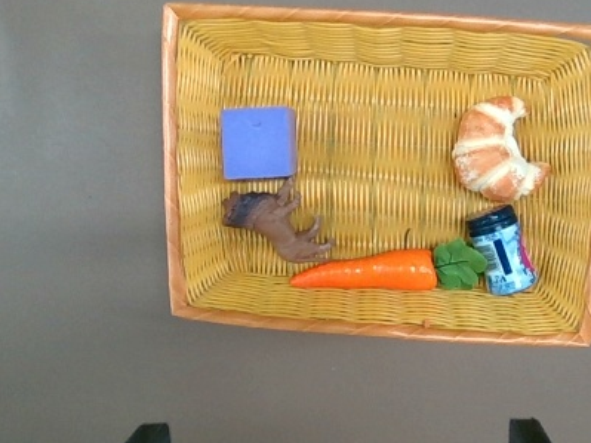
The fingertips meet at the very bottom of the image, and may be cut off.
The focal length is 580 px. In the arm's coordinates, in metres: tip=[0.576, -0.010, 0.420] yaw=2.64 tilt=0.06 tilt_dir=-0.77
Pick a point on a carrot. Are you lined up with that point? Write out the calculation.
Carrot: pixel (399, 268)
Spot straight below the gripper: (391, 239)
Error right in the image: about 0.007 m
Error up in the image: about -0.025 m
Image right, in the arm's axes = (cos(yaw), sin(yaw)) = (cos(2.64), sin(2.64)) = (-0.877, 0.481)
Image up, in the arm's axes = (-sin(yaw), cos(yaw)) = (-0.481, -0.877)
Move = error right * image right + error up * image up = 0.007 * (-0.877, 0.481) + (-0.025) * (-0.481, -0.877) = (0.006, 0.025) m
New position = tip + move = (0.576, -0.010) + (0.006, 0.025) = (0.582, 0.015) m
Distance to move = sqrt(0.006^2 + 0.025^2) = 0.026 m
Lined up (within 0.02 m)? 0.026 >= 0.02, so no
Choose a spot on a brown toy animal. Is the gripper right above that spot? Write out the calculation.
Brown toy animal: pixel (264, 214)
Spot straight below the gripper: (391, 239)
Error right in the image: about -0.120 m
Error up in the image: about 0.029 m
Image right, in the arm's axes = (cos(yaw), sin(yaw)) = (cos(2.64), sin(2.64)) = (-0.877, 0.481)
Image up, in the arm's axes = (-sin(yaw), cos(yaw)) = (-0.481, -0.877)
Move = error right * image right + error up * image up = -0.120 * (-0.877, 0.481) + 0.029 * (-0.481, -0.877) = (0.091, -0.083) m
New position = tip + move = (0.576, -0.010) + (0.091, -0.083) = (0.667, -0.093) m
Distance to move = sqrt(0.091^2 + (-0.083)^2) = 0.123 m
Lined up (within 0.02 m)? 0.123 >= 0.02, so no
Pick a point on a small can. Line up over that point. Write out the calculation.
Small can: pixel (493, 228)
Spot straight below the gripper: (391, 239)
Error right in the image: about 0.095 m
Error up in the image: about 0.014 m
Image right, in the arm's axes = (cos(yaw), sin(yaw)) = (cos(2.64), sin(2.64)) = (-0.877, 0.481)
Image up, in the arm's axes = (-sin(yaw), cos(yaw)) = (-0.481, -0.877)
Move = error right * image right + error up * image up = 0.095 * (-0.877, 0.481) + 0.014 * (-0.481, -0.877) = (-0.090, 0.033) m
New position = tip + move = (0.576, -0.010) + (-0.090, 0.033) = (0.486, 0.023) m
Distance to move = sqrt((-0.090)^2 + 0.033^2) = 0.096 m
Lined up already (within 0.02 m)? 0.096 >= 0.02, so no
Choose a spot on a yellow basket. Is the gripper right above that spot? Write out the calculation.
Yellow basket: pixel (379, 85)
Spot straight below the gripper: (391, 239)
Error right in the image: about -0.010 m
Error up in the image: about 0.151 m
Image right, in the arm's axes = (cos(yaw), sin(yaw)) = (cos(2.64), sin(2.64)) = (-0.877, 0.481)
Image up, in the arm's axes = (-sin(yaw), cos(yaw)) = (-0.481, -0.877)
Move = error right * image right + error up * image up = -0.010 * (-0.877, 0.481) + 0.151 * (-0.481, -0.877) = (-0.064, -0.137) m
New position = tip + move = (0.576, -0.010) + (-0.064, -0.137) = (0.512, -0.147) m
Distance to move = sqrt((-0.064)^2 + (-0.137)^2) = 0.151 m
Lined up (within 0.02 m)? 0.151 >= 0.02, so no
